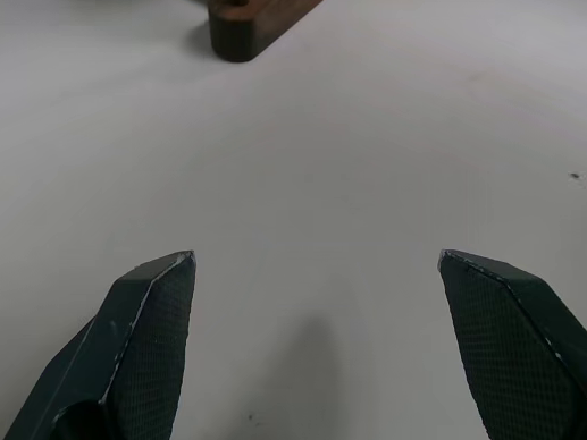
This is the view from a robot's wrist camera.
I want to know how far pixel (340,319) is from the camera. (Unit: cm)
12.1 cm

Of pixel (273,9) and pixel (164,405), which one is farther from the camera?
pixel (273,9)

What's the depth of pixel (555,335) in this frame (cm)?
6.7 cm

the camera and pixel (166,323) less than 4.8 cm apart? Answer yes or no.
no

How far from the camera would you say pixel (249,82) is (cm)?
18.0 cm

